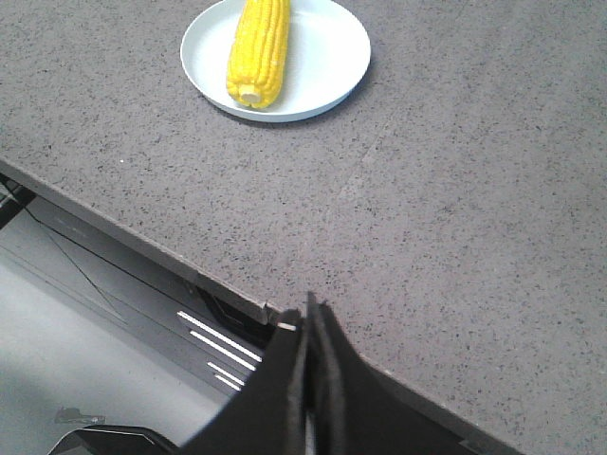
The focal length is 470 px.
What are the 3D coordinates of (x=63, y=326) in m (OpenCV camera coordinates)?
(-0.621, 0.288, 1.232)

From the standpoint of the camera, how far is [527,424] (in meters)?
0.30

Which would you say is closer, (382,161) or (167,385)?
(382,161)

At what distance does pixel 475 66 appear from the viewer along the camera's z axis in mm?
479

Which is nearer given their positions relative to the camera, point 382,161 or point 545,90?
point 382,161

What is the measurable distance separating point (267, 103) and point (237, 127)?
3.5 cm

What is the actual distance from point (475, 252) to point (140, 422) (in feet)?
3.37

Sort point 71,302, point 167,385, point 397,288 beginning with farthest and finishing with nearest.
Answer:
point 71,302, point 167,385, point 397,288

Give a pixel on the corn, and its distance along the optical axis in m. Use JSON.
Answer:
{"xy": [259, 49], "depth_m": 0.413}

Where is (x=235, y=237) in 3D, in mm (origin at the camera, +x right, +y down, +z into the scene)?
(-51, 16, 365)

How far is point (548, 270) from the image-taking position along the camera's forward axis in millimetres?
356

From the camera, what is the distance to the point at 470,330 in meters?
0.33

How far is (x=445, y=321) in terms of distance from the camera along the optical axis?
33.2 cm

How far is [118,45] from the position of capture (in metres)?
0.48

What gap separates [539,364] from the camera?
0.32m

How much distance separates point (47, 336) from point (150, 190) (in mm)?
1038

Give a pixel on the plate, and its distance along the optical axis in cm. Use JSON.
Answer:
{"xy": [327, 53], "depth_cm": 48.0}

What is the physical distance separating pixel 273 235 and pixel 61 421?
1036mm

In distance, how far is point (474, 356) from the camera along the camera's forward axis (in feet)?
1.05
